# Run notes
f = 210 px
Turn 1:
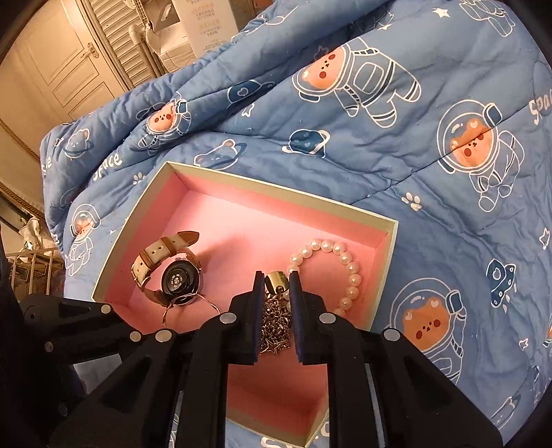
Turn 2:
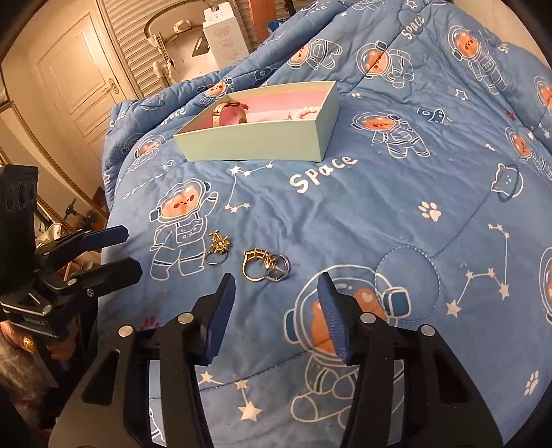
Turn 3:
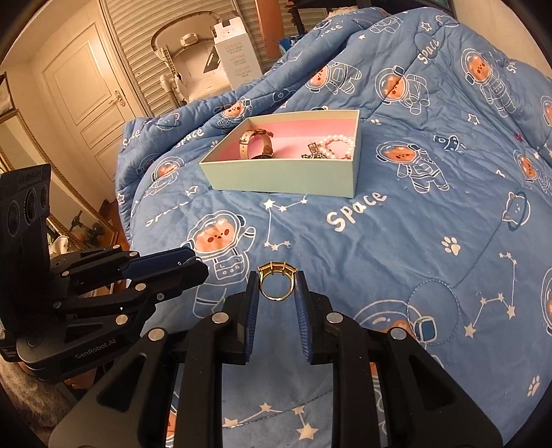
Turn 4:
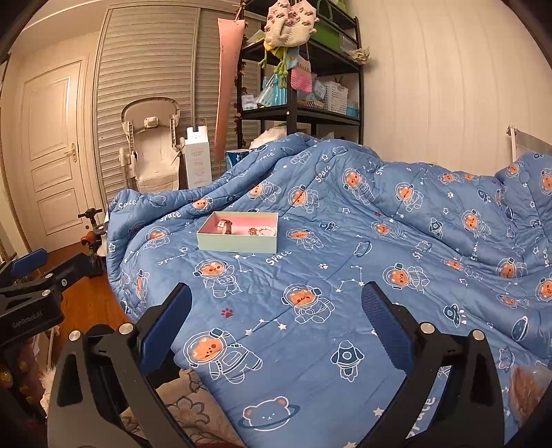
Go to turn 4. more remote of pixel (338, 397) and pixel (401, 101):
Pixel (401, 101)
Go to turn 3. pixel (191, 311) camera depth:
16.9cm
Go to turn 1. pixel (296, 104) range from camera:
18.1cm
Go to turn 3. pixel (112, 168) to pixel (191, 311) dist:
246.6cm
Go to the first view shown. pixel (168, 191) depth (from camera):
18.9cm
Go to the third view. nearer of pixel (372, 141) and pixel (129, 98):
Pixel (372, 141)
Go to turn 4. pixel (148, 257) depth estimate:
45.4cm
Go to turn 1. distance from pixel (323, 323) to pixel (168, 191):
18.2cm
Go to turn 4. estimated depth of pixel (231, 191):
71.9cm
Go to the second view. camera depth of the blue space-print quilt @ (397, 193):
16.0cm
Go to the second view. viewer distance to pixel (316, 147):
19.6cm
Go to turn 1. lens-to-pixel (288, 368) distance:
12.8cm
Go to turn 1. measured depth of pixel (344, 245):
16.1cm
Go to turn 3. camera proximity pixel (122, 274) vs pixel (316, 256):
Pixel (122, 274)
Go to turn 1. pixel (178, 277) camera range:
16.3cm
